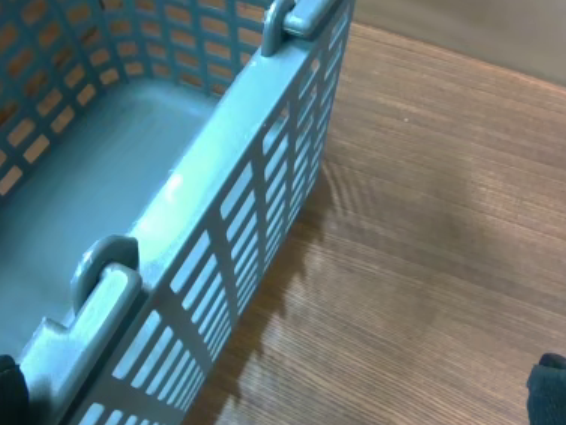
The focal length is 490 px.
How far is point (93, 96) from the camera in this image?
47.8cm

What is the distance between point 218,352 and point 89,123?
26.3 centimetres

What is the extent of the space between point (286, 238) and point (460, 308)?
15.4 centimetres

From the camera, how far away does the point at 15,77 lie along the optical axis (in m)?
0.388

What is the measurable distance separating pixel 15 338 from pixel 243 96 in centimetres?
31.3

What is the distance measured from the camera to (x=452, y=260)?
0.410 meters

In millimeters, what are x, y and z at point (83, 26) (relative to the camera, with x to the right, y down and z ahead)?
(-175, -163, 425)

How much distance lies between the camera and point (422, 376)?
36.7 cm

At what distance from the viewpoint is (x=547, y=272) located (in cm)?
40.1

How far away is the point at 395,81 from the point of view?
51.1cm

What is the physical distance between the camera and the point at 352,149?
47.2 centimetres

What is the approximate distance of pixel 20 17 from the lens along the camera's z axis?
0.369 meters

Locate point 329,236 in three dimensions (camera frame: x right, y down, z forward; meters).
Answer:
(0.041, 0.021, 0.428)

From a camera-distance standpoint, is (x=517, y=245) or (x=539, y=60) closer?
(x=517, y=245)

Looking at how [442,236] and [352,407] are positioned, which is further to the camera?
[442,236]

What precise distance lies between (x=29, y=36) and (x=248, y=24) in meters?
0.178

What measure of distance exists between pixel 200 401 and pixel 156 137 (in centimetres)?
24.0

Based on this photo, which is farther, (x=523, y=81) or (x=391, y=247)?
(x=523, y=81)

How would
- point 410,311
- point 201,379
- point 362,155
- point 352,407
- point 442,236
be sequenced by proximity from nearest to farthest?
1. point 201,379
2. point 352,407
3. point 410,311
4. point 442,236
5. point 362,155

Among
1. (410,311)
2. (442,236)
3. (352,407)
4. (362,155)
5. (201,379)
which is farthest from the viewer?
(362,155)

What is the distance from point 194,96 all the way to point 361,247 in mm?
218

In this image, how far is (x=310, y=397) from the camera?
1.195 ft

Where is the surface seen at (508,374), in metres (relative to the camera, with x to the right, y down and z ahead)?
(0.169, 0.122, 0.364)
